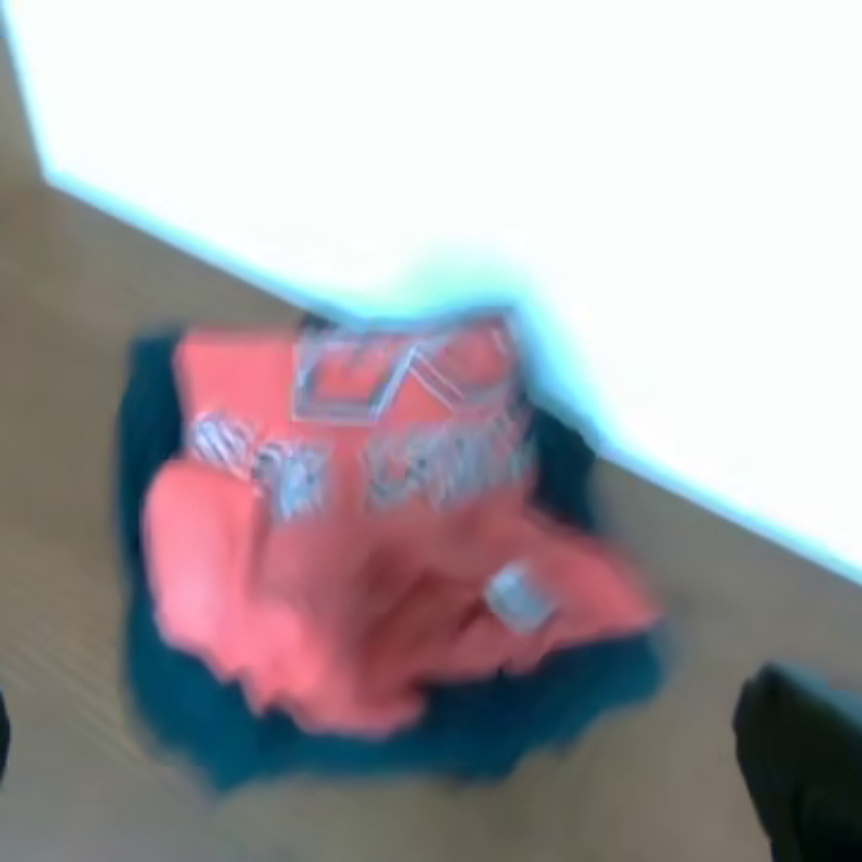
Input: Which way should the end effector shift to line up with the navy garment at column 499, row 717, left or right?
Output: right
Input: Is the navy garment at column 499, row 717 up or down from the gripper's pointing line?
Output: down
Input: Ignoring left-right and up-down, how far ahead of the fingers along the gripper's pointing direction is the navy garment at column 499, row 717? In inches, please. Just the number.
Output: 8.6
